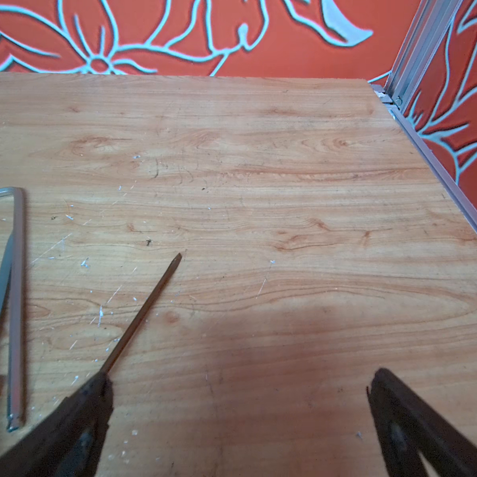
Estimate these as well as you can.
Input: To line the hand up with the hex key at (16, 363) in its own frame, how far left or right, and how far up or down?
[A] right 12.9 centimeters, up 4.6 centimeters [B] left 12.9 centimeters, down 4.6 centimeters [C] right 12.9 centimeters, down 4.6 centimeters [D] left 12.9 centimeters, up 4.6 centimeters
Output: [B] left 12.9 centimeters, down 4.6 centimeters
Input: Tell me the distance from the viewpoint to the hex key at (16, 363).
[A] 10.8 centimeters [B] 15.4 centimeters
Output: [B] 15.4 centimeters
